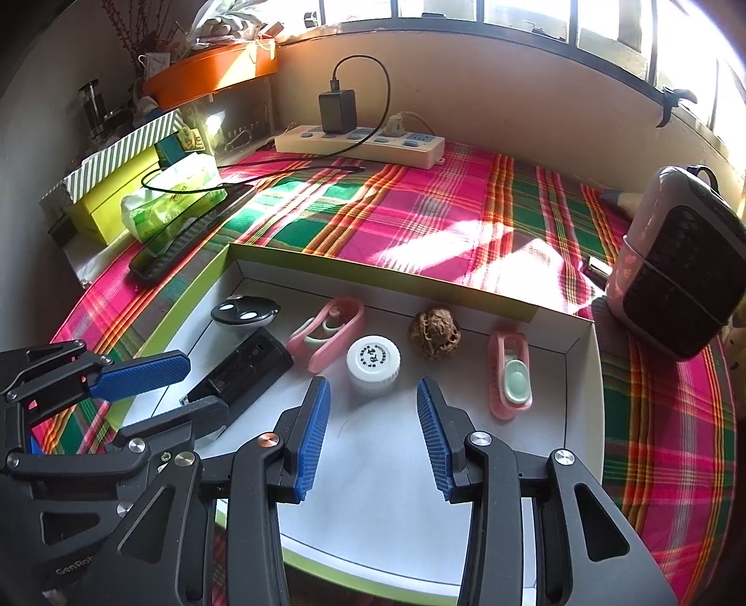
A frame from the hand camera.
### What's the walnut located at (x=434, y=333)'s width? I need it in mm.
roughly 25 mm

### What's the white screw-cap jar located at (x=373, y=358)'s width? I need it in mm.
roughly 26 mm

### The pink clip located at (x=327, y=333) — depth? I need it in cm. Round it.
roughly 16 cm

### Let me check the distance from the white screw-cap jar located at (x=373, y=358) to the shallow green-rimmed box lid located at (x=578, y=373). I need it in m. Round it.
roughly 0.12 m

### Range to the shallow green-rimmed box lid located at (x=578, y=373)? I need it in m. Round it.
roughly 0.13 m

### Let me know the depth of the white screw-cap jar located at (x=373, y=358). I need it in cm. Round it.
roughly 14 cm

